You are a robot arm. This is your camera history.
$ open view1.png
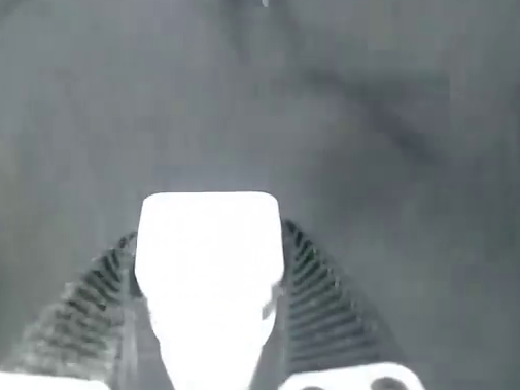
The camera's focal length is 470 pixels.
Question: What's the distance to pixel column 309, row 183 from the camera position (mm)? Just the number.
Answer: 198

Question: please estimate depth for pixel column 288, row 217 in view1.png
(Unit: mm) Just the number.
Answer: 200

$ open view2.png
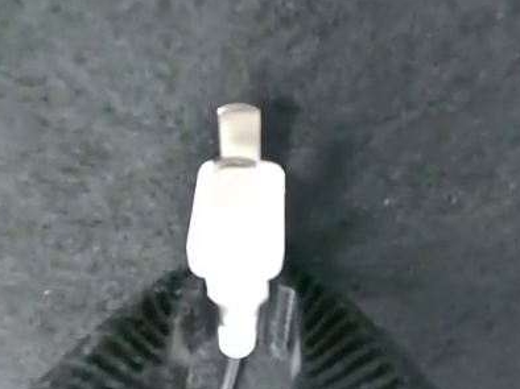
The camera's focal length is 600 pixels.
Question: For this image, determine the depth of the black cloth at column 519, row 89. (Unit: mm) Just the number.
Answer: 111

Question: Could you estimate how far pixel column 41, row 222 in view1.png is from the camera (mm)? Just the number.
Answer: 201

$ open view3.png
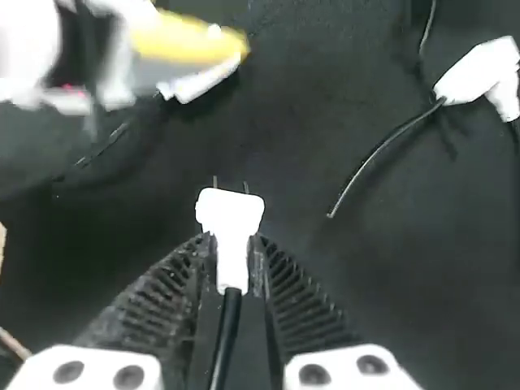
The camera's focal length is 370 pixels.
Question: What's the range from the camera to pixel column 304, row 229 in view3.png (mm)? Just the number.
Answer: 272

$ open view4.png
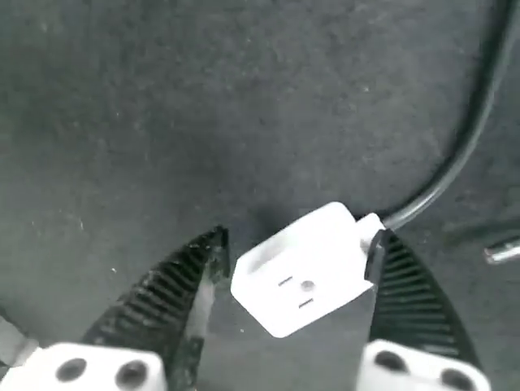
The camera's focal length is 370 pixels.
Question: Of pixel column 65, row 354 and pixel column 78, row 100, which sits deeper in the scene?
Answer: pixel column 78, row 100

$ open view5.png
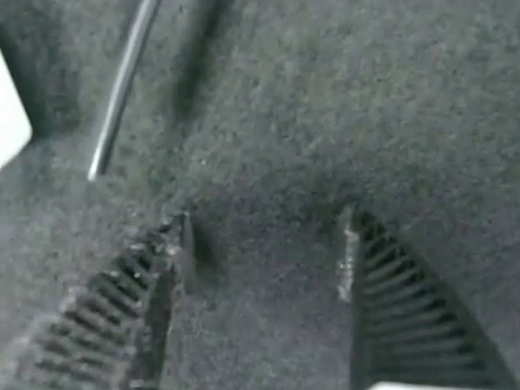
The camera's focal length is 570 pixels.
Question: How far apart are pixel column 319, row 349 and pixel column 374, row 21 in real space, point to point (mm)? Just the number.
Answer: 76

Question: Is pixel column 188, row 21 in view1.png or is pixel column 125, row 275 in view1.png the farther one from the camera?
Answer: pixel column 188, row 21 in view1.png

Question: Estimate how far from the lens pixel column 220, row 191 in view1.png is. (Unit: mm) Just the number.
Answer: 199

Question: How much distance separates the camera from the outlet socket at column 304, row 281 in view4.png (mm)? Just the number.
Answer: 135

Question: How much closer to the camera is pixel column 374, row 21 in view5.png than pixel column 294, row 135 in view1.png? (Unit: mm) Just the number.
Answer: 84

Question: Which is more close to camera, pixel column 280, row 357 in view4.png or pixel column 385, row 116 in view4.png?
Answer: pixel column 385, row 116 in view4.png

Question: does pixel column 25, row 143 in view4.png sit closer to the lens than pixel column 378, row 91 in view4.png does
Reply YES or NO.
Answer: NO.

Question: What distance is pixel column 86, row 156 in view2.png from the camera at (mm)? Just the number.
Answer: 128

